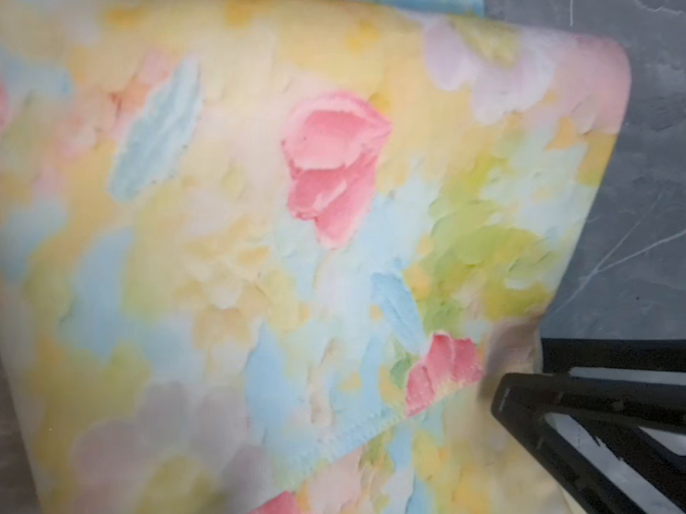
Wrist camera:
| the spot at (490, 47) depth estimate | 14.1 cm |
| the spot at (318, 412)-to-spot at (435, 447) depth gap | 3.6 cm |
| depth to the spot at (26, 200) | 8.5 cm |
| 3D distance between the spot at (591, 15) and the spot at (476, 169) | 16.3 cm |
| the spot at (499, 474) depth estimate | 18.2 cm |
| distance camera to the spot at (476, 169) | 14.9 cm |
| the spot at (591, 15) observed depth | 26.8 cm |
| the spot at (490, 47)–the spot at (318, 412) distance | 9.9 cm |
